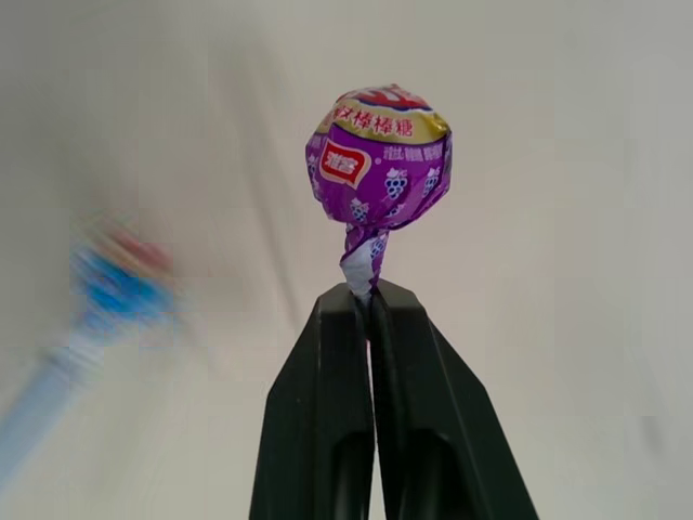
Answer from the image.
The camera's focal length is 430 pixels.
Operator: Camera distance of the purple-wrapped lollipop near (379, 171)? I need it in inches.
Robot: 3.1in.
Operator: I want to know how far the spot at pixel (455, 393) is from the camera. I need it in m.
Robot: 0.066m.
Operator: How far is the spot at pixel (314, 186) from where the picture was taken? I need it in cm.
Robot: 8.8cm.
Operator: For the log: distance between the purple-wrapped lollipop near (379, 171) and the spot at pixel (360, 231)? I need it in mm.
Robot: 13mm.
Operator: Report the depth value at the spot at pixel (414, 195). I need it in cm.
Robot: 8.2cm.
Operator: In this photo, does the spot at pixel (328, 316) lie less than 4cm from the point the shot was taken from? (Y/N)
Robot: N.
